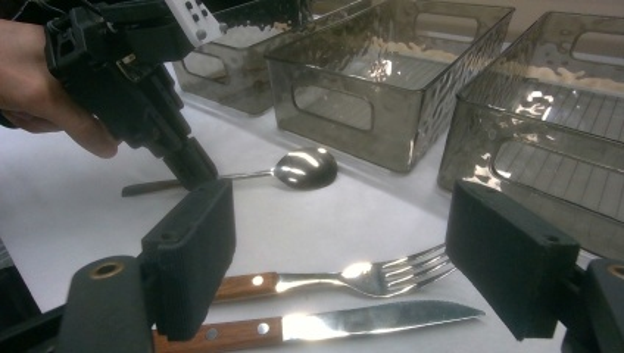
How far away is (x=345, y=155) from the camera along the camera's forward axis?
0.968 feet

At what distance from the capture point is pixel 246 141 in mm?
324

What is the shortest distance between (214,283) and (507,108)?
1.191 feet

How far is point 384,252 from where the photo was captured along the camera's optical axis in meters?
0.212

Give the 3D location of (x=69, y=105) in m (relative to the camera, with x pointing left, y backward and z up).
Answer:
(0.152, -0.200, 0.045)

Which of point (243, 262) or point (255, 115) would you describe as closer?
point (243, 262)

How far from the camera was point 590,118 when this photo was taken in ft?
1.049

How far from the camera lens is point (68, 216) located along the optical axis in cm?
25.6

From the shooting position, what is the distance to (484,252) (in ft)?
0.280

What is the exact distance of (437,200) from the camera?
0.803 ft

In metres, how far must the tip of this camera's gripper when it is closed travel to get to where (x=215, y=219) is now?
0.046

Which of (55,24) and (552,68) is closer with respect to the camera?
(55,24)

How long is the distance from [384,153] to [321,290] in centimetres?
12.6

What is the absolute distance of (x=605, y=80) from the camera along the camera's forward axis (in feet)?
1.132

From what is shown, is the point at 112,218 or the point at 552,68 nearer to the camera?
the point at 112,218

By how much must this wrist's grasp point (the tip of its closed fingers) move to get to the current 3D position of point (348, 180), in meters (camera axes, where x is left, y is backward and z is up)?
(-0.022, -0.157, 0.003)

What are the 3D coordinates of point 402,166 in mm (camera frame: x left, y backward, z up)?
(-75, -264, 8)

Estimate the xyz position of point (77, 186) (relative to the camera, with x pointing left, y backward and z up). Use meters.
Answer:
(0.211, -0.286, -0.009)

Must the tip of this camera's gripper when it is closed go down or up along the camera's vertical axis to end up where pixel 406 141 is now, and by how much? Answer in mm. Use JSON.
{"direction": "up", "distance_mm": 33}

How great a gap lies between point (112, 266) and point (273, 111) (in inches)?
12.71

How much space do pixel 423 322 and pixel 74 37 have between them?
0.247 m

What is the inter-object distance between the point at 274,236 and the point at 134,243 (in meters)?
0.102

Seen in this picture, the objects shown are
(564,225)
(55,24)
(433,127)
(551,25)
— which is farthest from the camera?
(551,25)

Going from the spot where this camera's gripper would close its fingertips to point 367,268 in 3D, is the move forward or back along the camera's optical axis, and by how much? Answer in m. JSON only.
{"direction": "forward", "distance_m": 0.089}

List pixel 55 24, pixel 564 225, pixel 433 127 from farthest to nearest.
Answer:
pixel 433 127 > pixel 564 225 > pixel 55 24

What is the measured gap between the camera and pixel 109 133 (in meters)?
0.216

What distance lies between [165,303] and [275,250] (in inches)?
6.15
